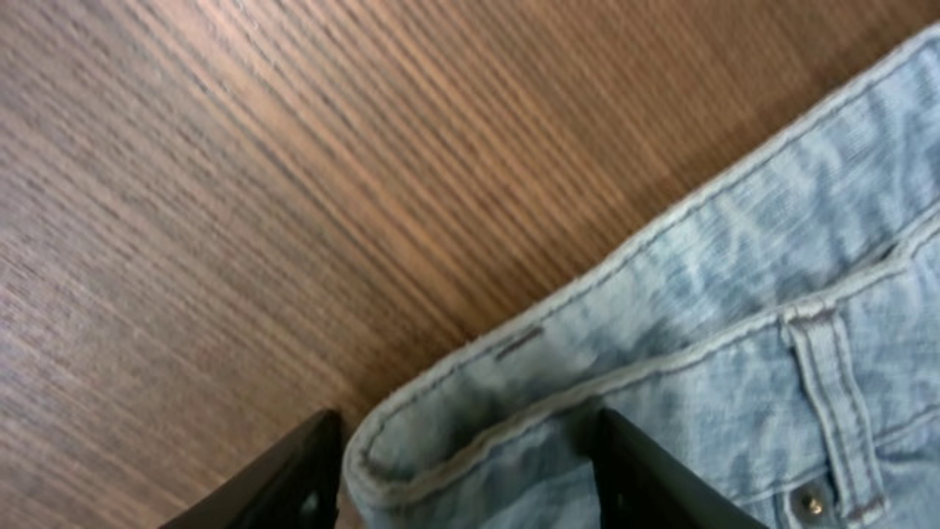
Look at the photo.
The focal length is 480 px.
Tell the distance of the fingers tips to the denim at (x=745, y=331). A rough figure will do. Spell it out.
sixty-nine millimetres
